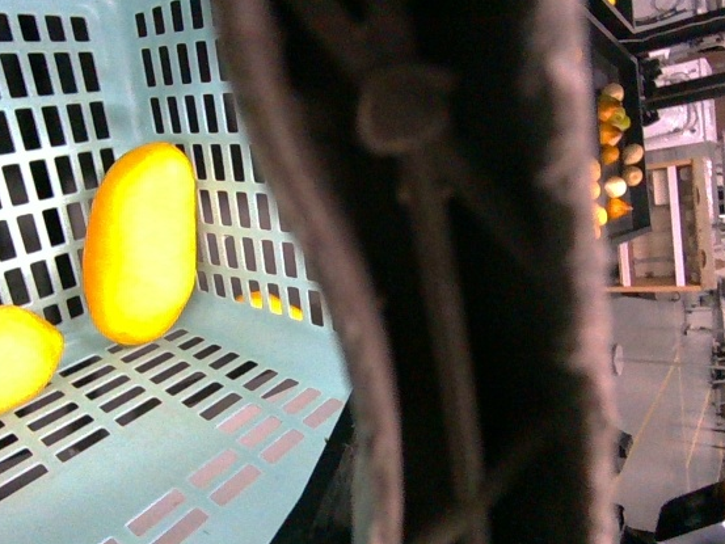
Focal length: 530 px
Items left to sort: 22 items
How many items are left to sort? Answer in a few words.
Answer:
22 items
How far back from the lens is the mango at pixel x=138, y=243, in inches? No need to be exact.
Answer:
roughly 11 in
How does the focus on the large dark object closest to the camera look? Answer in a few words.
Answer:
Blurry and out of focus
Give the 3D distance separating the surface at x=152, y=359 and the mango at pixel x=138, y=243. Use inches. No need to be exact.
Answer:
roughly 3 in
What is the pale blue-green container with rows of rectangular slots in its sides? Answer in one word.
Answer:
Crate
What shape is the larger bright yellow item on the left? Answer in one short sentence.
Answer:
It is a long, rounded oval.
